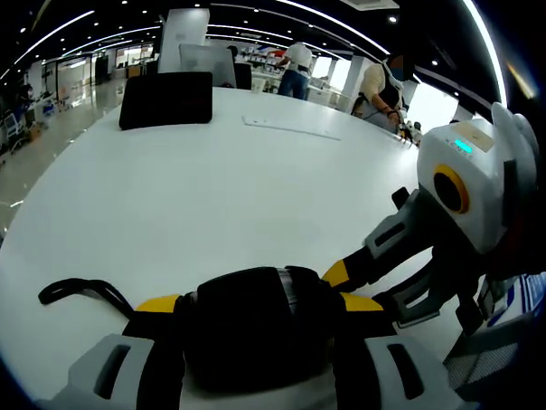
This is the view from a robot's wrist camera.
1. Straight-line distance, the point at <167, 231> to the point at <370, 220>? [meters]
0.282
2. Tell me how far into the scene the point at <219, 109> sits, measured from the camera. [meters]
0.519
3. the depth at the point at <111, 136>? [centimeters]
29.0
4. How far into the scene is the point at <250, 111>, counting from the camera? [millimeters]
549
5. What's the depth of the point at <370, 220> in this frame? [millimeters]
275
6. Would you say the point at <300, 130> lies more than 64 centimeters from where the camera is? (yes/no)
No.
